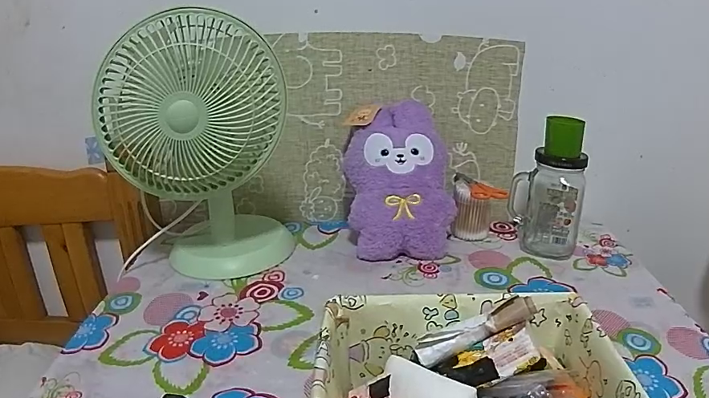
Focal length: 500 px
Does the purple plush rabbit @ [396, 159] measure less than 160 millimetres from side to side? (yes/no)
yes
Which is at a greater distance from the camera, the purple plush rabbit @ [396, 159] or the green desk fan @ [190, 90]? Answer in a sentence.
Given the purple plush rabbit @ [396, 159] and the green desk fan @ [190, 90], the farther one from the lens is the purple plush rabbit.
